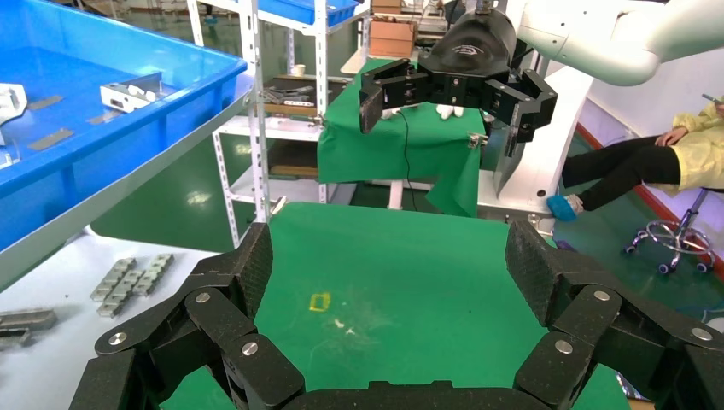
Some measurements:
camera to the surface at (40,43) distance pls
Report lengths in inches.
21.7

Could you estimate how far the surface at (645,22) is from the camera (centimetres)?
47.9

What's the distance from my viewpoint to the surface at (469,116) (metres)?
1.200

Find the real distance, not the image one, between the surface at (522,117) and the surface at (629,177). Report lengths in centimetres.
184.8

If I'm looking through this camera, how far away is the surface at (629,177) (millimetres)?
1732

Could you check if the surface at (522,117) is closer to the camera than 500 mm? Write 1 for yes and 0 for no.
1

